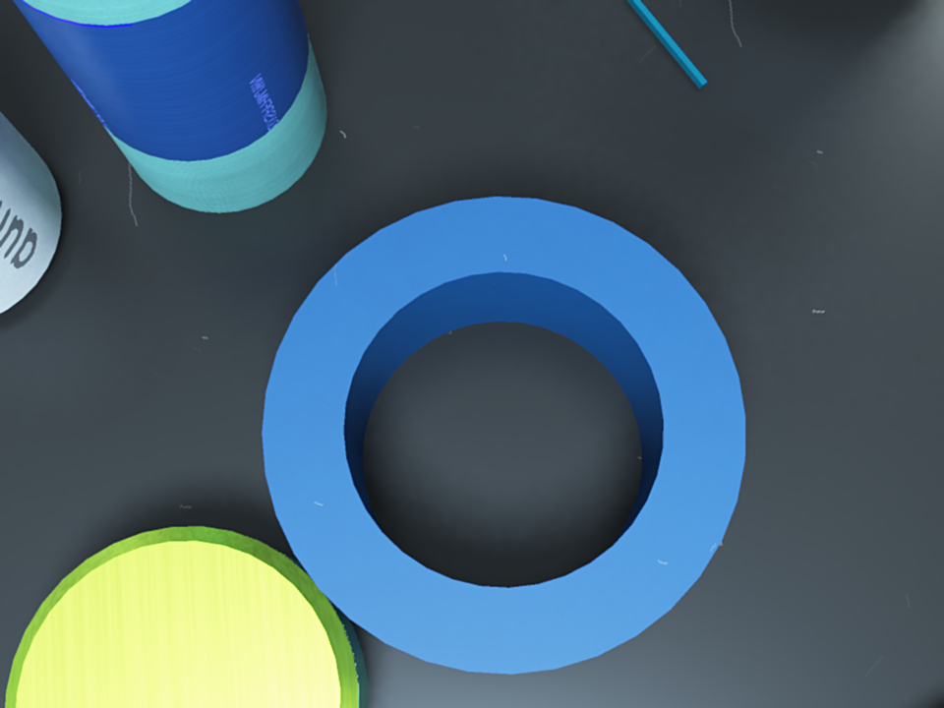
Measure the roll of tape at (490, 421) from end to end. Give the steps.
Real size ≈ 11.4 cm
Endpoints: (335, 265), (674, 605)
Size in pixels = sqrt((674 - 335)^2 + (605 - 265)^2) = 480 px
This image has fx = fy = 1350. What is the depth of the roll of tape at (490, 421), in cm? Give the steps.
Distance = focal length * real size / size in pixels = 1350 * 11.4 / 480 = 32.1 cm
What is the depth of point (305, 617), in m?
0.323
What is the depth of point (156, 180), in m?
0.368
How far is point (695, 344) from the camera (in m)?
0.323
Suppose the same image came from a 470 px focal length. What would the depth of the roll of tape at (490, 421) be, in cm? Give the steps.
Distance = focal length * real size / size in pixels = 470 * 11.4 / 480 = 11.2 cm
